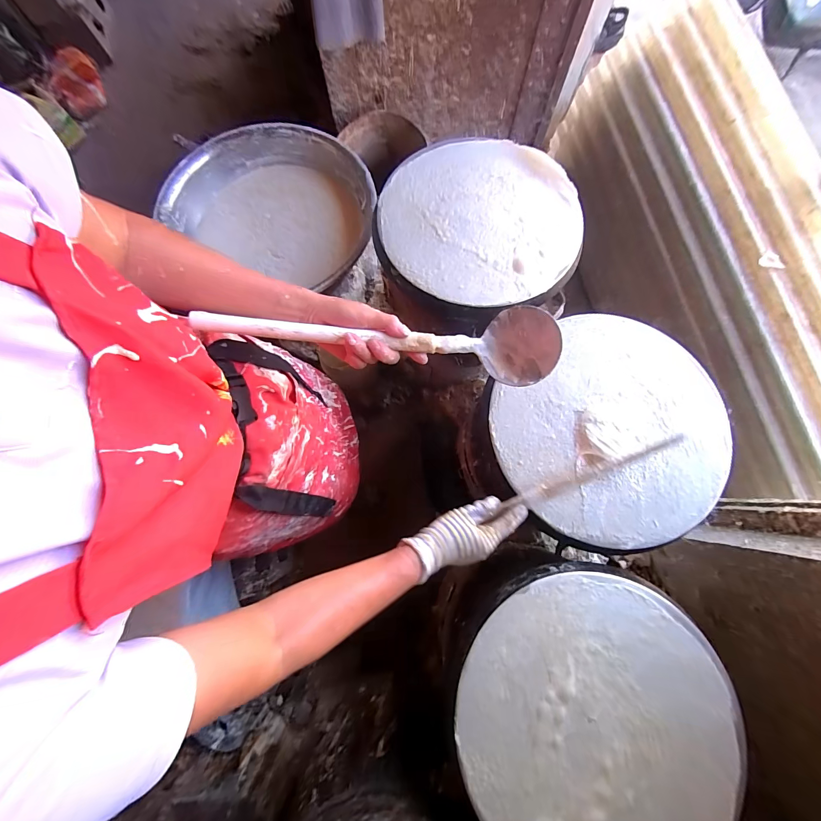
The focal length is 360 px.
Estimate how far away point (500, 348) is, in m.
0.38
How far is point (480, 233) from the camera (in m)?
0.64
